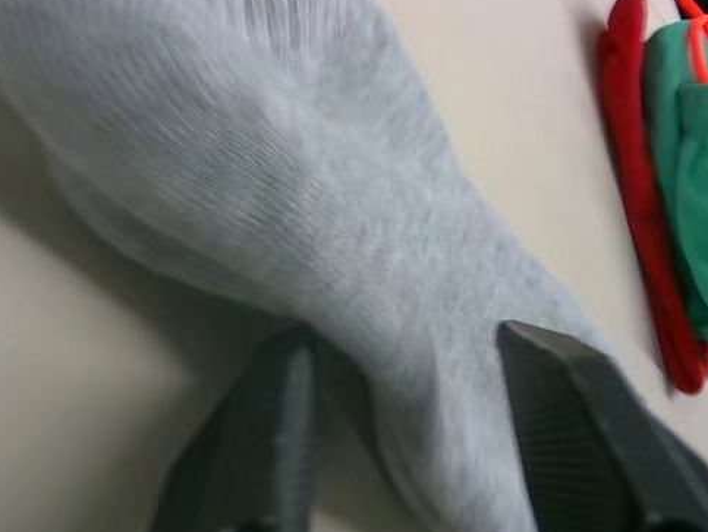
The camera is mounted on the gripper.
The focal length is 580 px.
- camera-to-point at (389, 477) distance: 10 cm
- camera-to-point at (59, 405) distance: 7 cm
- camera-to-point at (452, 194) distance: 13 cm
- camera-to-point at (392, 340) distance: 8 cm
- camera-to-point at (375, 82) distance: 12 cm
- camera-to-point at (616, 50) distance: 29 cm
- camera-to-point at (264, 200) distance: 7 cm
